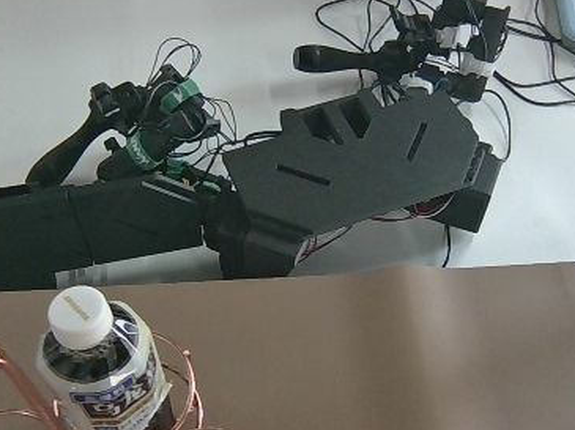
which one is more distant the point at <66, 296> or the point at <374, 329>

The more distant is the point at <374, 329>.

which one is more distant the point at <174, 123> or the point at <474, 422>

The more distant is the point at <174, 123>.

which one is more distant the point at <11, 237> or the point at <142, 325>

The more distant is the point at <11, 237>.

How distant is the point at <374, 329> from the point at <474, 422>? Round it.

I'd say 0.11 meters.

